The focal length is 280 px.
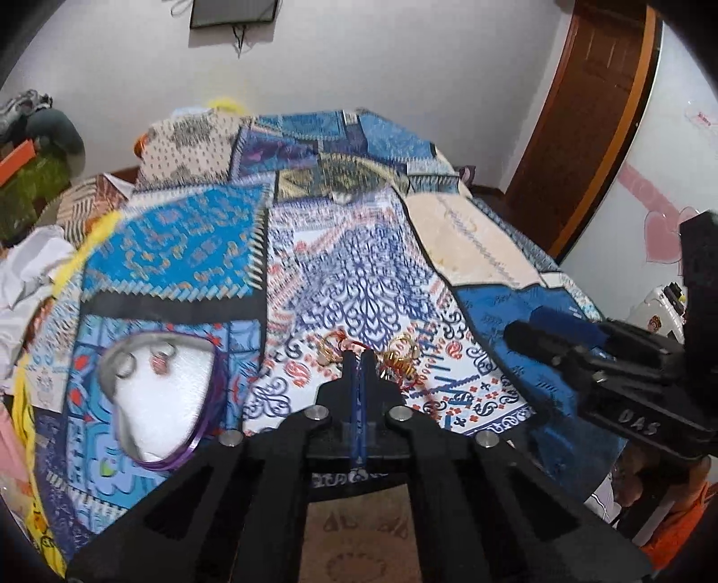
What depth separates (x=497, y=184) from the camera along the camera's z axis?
203.5cm

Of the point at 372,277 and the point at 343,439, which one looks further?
the point at 372,277

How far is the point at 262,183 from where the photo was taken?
41.4 centimetres

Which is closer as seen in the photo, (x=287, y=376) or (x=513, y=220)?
(x=287, y=376)

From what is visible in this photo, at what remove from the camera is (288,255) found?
279mm

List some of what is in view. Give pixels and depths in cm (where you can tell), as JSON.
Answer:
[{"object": "wooden door", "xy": [583, 117]}, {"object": "heart-shaped purple jewelry box", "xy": [157, 395], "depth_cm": 13.5}]

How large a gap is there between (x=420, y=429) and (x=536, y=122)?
2.361m

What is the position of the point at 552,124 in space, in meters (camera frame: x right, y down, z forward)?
(1.384, -1.185, 1.355)

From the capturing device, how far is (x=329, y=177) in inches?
17.39

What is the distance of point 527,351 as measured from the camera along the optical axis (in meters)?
0.133

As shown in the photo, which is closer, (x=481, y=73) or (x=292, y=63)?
(x=292, y=63)

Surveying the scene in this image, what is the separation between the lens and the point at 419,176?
0.582m

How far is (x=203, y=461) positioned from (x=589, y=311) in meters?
0.404

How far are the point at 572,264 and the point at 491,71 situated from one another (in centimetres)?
131.5

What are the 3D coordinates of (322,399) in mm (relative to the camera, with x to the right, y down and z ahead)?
(-13, 39, 92)

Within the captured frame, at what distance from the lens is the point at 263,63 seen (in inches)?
36.70

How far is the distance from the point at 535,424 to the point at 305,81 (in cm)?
152.3

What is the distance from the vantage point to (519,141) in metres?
1.703
